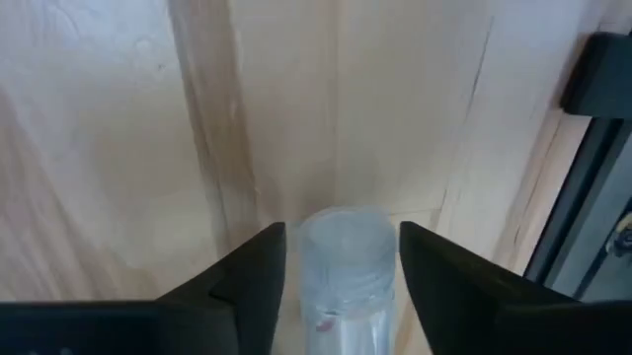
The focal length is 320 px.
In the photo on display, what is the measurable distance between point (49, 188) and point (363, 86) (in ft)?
0.335

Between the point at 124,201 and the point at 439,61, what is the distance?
4.38 inches

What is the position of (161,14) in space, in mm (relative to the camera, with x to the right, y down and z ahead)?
(-40, -43, 81)

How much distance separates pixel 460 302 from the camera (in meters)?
0.070

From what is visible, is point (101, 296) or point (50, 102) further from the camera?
point (101, 296)

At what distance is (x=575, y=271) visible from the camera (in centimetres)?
16.9

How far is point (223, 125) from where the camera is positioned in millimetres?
98

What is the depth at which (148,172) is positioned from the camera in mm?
100

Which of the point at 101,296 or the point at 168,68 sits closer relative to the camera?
the point at 168,68

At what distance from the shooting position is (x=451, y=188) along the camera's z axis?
12.7cm

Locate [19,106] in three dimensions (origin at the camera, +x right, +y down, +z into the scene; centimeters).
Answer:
(-8.1, -2.0, 8.5)

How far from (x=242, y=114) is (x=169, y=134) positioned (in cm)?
2.3

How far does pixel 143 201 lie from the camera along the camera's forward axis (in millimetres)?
105

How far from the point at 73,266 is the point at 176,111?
7.0 centimetres

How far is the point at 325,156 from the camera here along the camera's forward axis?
109mm

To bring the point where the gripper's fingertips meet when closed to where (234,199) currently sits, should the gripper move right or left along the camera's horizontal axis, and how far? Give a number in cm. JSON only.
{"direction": "left", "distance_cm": 3.9}

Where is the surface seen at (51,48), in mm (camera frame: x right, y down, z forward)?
(-68, -34, 80)

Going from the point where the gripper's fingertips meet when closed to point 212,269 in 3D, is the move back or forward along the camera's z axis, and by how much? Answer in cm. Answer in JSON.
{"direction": "back", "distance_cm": 3.9}

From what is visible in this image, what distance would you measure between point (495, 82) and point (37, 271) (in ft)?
0.560

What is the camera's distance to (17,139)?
8.9cm

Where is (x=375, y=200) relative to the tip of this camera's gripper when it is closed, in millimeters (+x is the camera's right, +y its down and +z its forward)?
(12, -11, 13)

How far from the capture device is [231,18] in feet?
0.278

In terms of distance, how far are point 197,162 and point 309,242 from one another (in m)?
0.045

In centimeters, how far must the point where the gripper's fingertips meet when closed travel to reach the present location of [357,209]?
1.5
